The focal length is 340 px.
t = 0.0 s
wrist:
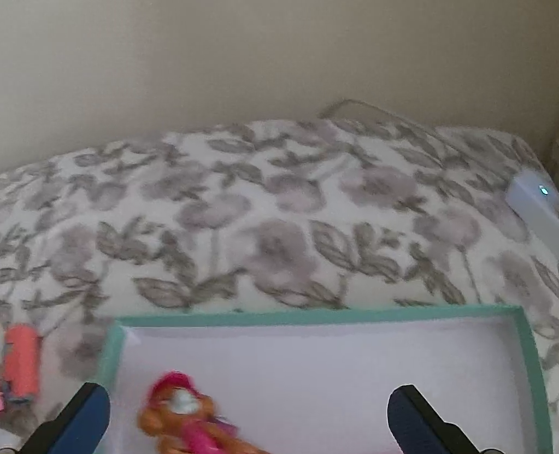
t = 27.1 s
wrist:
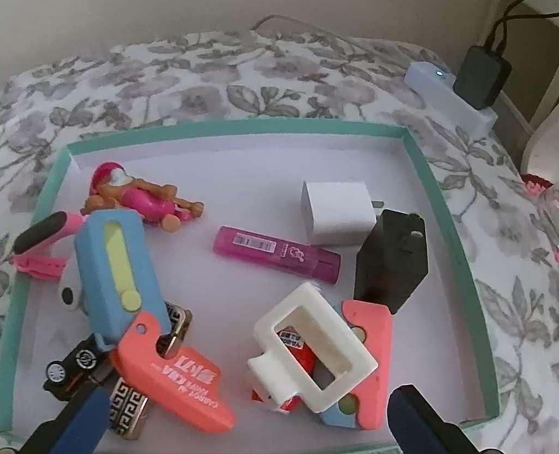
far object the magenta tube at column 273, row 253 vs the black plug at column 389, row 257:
The magenta tube.
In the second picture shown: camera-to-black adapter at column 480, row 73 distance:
28 cm.
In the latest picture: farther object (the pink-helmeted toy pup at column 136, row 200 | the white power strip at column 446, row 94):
The white power strip.
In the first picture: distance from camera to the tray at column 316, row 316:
20 cm.
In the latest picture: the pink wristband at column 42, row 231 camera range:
16 cm.
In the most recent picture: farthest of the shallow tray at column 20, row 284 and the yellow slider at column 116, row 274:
The shallow tray.
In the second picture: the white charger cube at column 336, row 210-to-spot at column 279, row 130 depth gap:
6 cm.
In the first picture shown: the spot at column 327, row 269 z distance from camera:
25 cm.
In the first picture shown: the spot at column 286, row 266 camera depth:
26 cm.
